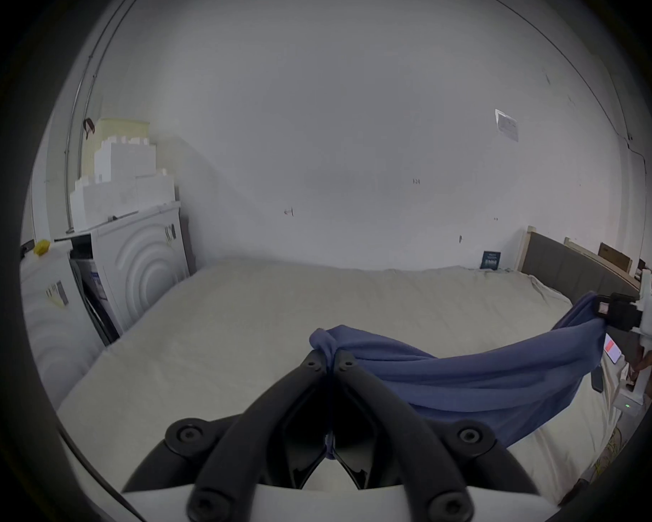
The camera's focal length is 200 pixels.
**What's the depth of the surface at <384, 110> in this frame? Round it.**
About 31 inches.

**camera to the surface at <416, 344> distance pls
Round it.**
About 20 inches.

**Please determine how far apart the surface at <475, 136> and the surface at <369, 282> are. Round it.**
About 41 inches.

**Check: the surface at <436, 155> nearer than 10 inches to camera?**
No.

